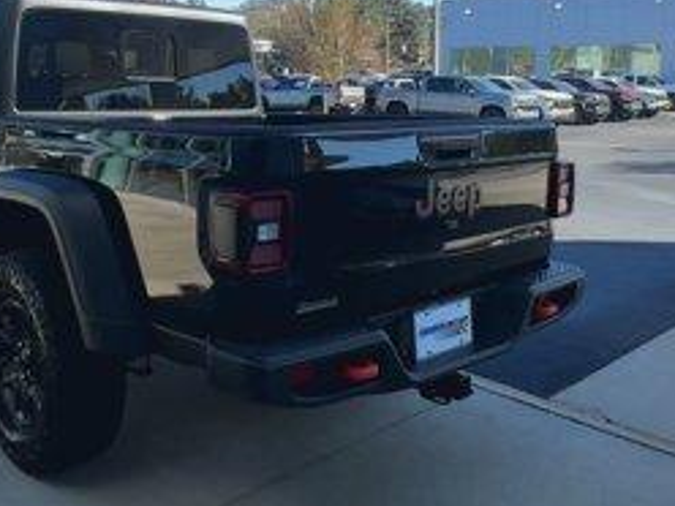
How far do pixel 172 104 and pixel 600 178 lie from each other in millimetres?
10427

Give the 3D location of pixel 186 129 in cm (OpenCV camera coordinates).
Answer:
(-50, -41, 272)

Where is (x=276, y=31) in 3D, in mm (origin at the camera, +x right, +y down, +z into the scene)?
(-3225, -11668, 43569)

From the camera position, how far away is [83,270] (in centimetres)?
295

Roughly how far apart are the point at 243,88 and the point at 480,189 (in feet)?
6.65

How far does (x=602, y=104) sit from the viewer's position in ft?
93.7

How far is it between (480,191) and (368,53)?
34626 mm

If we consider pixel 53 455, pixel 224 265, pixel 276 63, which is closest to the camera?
pixel 224 265

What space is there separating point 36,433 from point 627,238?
6.75 m

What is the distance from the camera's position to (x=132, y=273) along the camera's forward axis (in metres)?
2.99

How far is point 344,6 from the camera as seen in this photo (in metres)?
32.0

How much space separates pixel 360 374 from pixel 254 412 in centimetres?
154

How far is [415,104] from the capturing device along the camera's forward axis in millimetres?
25859

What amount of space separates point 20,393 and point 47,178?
3.08 ft

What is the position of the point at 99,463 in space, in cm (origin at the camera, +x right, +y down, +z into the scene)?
(-102, 89, 359)

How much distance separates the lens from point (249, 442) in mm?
3900

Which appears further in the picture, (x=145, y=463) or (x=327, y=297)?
(x=145, y=463)

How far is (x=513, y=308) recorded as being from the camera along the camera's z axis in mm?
3541

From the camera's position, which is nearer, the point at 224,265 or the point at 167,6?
the point at 224,265

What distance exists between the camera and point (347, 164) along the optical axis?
277cm

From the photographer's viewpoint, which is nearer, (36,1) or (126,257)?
(126,257)

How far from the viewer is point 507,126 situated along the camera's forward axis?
3.54 metres

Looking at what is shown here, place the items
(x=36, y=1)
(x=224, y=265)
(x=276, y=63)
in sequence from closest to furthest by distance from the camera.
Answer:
(x=224, y=265), (x=36, y=1), (x=276, y=63)
